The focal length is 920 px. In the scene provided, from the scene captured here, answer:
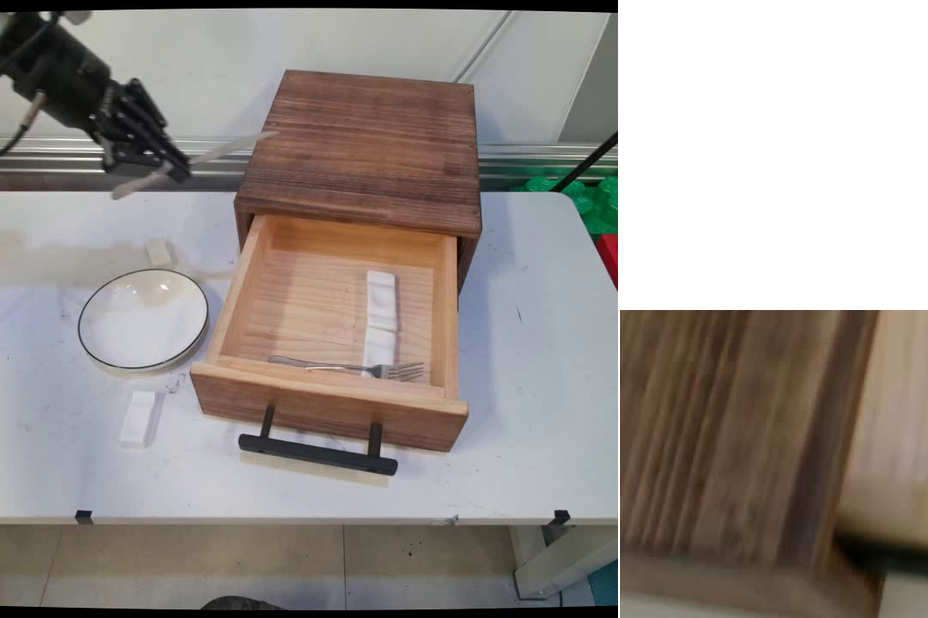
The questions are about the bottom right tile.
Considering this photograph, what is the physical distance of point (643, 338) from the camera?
15.36 inches

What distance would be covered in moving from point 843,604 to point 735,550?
74mm

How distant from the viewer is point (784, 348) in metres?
0.371

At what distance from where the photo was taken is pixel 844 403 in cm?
35.6

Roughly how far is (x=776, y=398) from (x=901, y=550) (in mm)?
85

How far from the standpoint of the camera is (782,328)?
0.375m

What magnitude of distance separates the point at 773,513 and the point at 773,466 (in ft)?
0.062

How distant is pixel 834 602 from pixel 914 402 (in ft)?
0.422

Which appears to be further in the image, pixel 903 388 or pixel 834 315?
pixel 903 388

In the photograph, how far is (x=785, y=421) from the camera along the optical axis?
360mm

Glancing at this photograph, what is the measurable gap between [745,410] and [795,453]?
0.095 feet

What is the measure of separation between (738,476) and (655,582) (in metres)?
0.099

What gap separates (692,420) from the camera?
1.215ft

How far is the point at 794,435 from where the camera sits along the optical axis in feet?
1.170

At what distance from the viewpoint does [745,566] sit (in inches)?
13.69

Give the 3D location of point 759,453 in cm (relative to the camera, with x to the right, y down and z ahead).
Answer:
(-0.6, -0.4, 35.8)

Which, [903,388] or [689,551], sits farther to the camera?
[903,388]

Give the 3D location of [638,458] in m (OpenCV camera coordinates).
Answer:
(-0.052, -0.002, 0.371)

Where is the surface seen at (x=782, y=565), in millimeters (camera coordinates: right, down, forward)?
(3, 37, 341)

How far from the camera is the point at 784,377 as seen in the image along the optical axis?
1.202ft
